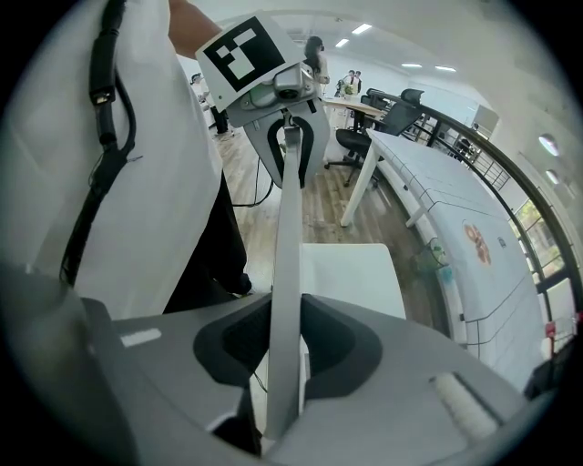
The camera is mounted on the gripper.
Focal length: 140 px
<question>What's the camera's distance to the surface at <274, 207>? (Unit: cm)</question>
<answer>127.3 cm</answer>
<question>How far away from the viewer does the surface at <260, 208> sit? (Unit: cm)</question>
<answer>125.9 cm</answer>
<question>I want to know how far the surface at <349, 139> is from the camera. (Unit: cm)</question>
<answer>119.6 cm</answer>
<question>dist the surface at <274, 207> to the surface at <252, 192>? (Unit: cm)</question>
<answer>33.3 cm</answer>
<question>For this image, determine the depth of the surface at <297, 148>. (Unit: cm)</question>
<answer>17.9 cm</answer>
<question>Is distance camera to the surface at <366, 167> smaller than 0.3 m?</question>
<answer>nope</answer>
